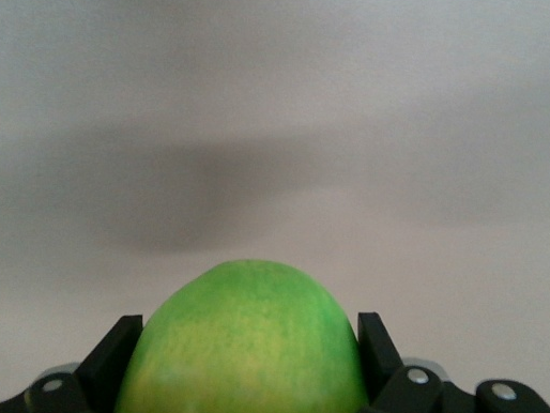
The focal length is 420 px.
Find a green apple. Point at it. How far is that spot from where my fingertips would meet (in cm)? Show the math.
Where the fingertips would meet: pixel (250, 324), depth ≈ 16.4 cm
Green apple: pixel (249, 348), depth ≈ 10.2 cm
Ahead = object depth − fingertip depth = 10.2 − 16.4 = -6.2 cm
Right of the fingertips ≈ 0.4 cm
Down from the fingertips ≈ -1.7 cm
Straight-line distance = √(ahead² + right² + down²) = √((-6.2)² + 0.4² + (-1.7)²) = 6.4 cm
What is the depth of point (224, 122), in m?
0.253
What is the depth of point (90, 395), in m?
0.112
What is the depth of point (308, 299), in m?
0.123
